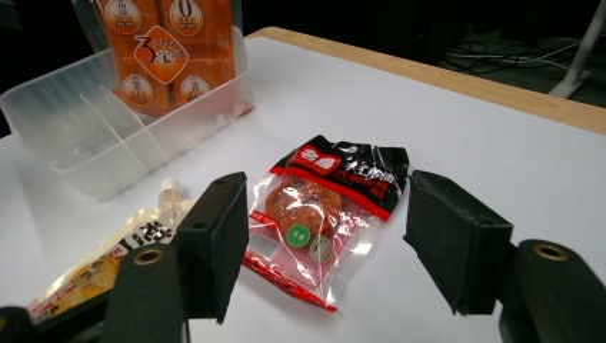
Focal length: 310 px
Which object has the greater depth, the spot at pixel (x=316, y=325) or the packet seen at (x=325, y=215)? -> That would be the packet seen at (x=325, y=215).
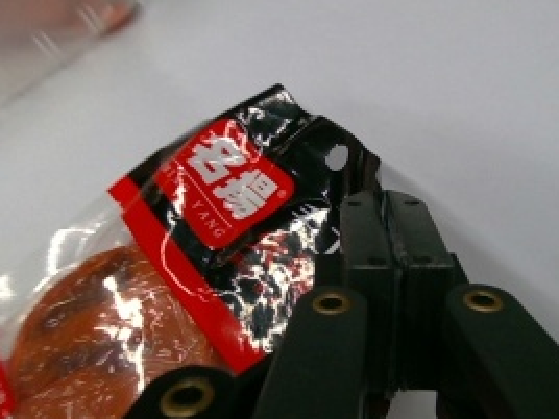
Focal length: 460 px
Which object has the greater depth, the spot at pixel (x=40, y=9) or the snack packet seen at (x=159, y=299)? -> That would be the spot at pixel (x=40, y=9).
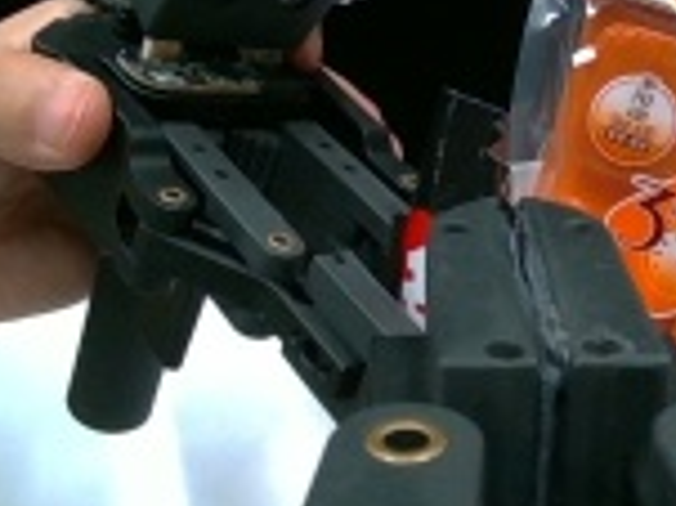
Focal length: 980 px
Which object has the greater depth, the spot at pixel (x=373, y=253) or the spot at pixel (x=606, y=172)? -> That would be the spot at pixel (x=606, y=172).
